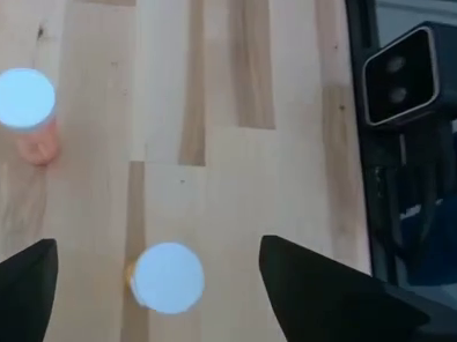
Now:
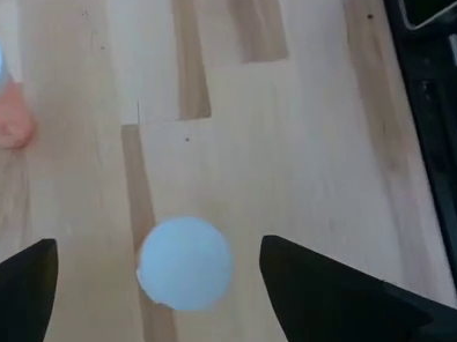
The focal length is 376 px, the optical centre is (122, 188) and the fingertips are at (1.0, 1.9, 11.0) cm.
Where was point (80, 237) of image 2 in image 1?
[81, 250]
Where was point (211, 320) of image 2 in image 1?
[179, 332]
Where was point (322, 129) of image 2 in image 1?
[291, 192]
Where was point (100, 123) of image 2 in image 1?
[112, 155]
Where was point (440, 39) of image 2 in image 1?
[393, 135]
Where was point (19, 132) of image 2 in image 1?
[45, 152]
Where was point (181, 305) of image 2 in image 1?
[163, 308]
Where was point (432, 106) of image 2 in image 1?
[380, 187]
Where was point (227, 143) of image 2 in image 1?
[214, 190]
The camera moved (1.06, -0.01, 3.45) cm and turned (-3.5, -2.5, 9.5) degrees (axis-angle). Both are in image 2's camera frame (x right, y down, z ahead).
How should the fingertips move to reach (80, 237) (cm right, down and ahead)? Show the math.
Match in image 1: (81, 250)
Lens distortion: small
Without the rotation = (81, 250) rotated by (3.5, 2.5, -9.5) degrees = (107, 231)
Shift in x = 107 - 80 = 27 px
Pixels from centre = 107 - 122 = -15 px
Depth = (focal length * move right - pixels from centre * move ahead) / shift = (376 * 1.06 - (-15) * 3.45) / 27 = (398.56 - (-51.75)) / 27 = 450.31 / 27 = 16.7 cm
Right of the camera = (x - centre x) * depth / focal length = (80 - 122) * 16.7 / 376 = -1.9 cm
Down from the camera = (y - centre y) * depth / focal length = (237 - 188) * 16.7 / 376 = 2.2 cm
Offset = (right, down, depth) - fingertips = (-1.9, 2.2, 16.7) - (1.0, 1.9, 11.0) = (-2.9, 0.3, 5.7) cm
Between the fingers? no
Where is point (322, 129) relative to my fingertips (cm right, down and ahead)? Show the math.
Match in image 1: (291, 192)
Lens distortion: small
Without the rotation = (291, 192) rotated by (3.5, 2.5, -9.5) degrees = (308, 139)
Shift in x = 308 - 322 = -14 px
Pixels from centre = 308 - 122 = 186 px
Depth = (focal length * move right - pixels from centre * move ahead) / shift = (376 * 1.06 - 186 * 3.45) / (-14) = (398.56 - 641.7) / (-14) = -243.14 / (-14) = 17.4 cm
Right of the camera = (x - centre x) * depth / focal length = (322 - 122) * 17.4 / 376 = 9.3 cm
Down from the camera = (y - centre y) * depth / focal length = (129 - 188) * 17.4 / 376 = -2.7 cm
Offset = (right, down, depth) - fingertips = (9.3, -2.7, 17.4) - (1.0, 1.9, 11.0) = (8.3, -4.6, 6.4) cm
Between the fingers? no
